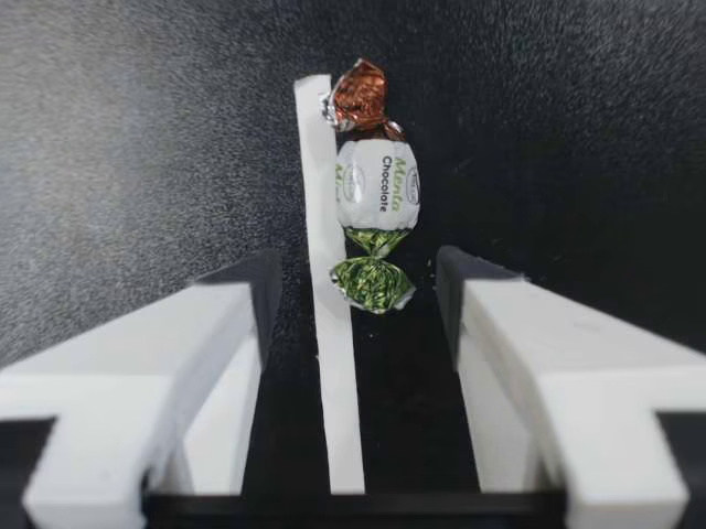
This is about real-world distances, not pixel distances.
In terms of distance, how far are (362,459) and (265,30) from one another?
108mm

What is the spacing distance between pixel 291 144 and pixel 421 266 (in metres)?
0.043

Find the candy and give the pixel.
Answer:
(377, 193)

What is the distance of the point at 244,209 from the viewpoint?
173 mm

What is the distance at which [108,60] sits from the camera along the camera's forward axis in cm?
17.2

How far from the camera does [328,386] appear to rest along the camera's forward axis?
17.5cm

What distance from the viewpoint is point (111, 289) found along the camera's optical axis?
0.177 m

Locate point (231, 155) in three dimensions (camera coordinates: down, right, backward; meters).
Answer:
(-0.029, -0.029, -0.172)

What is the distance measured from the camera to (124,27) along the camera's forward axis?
0.562ft

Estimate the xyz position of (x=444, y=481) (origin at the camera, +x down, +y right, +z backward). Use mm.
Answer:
(51, 23, -175)

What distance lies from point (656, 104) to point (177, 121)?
0.115 meters

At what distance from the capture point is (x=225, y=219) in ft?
0.569

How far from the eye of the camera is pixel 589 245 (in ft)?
0.556

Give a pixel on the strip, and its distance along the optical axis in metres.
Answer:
(332, 332), 0.174 metres

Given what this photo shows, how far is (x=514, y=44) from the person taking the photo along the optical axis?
6.57 inches

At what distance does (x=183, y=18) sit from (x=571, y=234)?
4.23 inches
